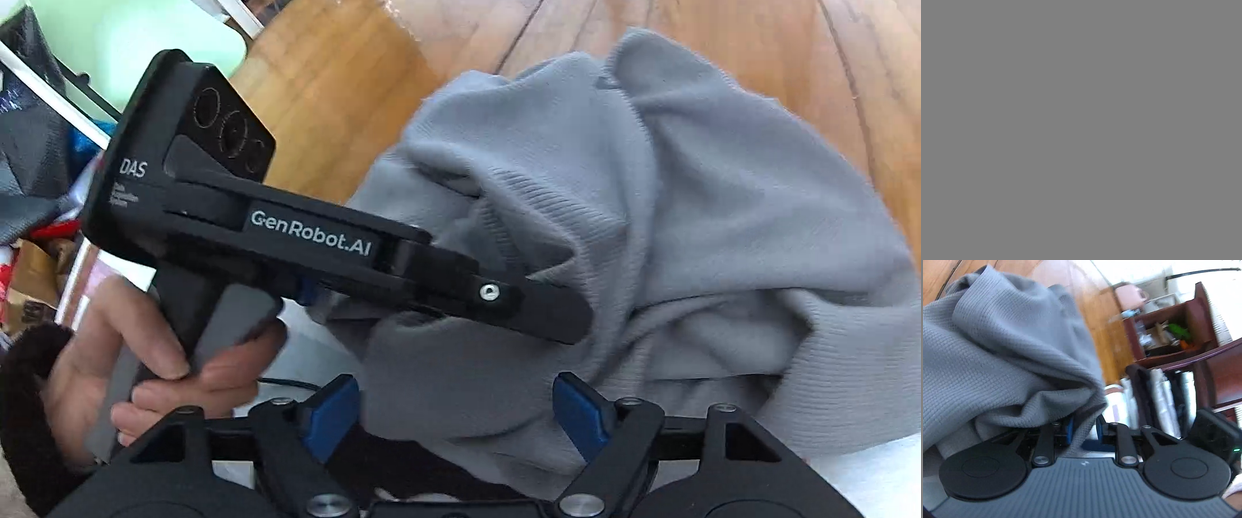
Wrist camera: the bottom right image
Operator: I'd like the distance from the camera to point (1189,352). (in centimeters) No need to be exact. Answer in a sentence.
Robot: Looking through the camera, point (1189,352) is about 88 centimeters away.
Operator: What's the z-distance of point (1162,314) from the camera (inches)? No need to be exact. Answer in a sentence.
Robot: Point (1162,314) sits 36 inches from the camera.
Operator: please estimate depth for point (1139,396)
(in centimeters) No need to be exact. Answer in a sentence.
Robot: The z-distance from the camera to point (1139,396) is 51 centimeters.
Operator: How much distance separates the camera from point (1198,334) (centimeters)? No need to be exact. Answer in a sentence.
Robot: Along the camera's viewing axis, point (1198,334) is 80 centimeters out.
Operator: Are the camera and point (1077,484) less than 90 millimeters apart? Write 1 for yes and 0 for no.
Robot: 1
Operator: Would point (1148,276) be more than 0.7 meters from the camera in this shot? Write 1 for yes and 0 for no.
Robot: 1
